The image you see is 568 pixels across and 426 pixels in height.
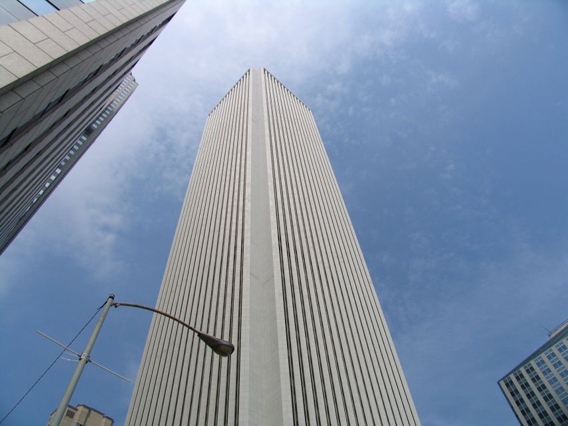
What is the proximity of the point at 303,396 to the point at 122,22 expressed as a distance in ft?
124

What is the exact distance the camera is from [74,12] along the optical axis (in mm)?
16703

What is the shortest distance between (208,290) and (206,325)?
21.0 ft

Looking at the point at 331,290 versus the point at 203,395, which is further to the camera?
the point at 331,290

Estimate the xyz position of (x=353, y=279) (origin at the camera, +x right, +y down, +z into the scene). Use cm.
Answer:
(1208, 1157, 6241)

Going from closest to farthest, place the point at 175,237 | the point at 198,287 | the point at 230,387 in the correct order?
the point at 230,387 < the point at 198,287 < the point at 175,237

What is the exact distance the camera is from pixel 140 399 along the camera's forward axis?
5044 centimetres

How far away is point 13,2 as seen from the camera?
14.5 m

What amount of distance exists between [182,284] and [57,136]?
3567cm

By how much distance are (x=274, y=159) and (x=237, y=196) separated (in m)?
11.9

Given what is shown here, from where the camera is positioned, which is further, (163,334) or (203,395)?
(163,334)

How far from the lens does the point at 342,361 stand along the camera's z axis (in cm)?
4575

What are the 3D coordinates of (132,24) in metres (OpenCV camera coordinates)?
(-9.78, -12.17, 23.36)

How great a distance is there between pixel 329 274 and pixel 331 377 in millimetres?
17588

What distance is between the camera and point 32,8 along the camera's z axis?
15.3m

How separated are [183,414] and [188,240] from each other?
33781 millimetres

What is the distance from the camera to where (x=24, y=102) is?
43.8 ft

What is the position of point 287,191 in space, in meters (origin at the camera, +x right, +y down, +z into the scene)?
(0.74, -4.02, 67.12)

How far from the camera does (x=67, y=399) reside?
9.24 m

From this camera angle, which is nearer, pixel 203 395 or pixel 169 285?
pixel 203 395

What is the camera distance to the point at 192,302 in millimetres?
53156

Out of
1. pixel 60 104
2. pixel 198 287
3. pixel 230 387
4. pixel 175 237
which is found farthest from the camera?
pixel 175 237

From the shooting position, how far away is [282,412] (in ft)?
121
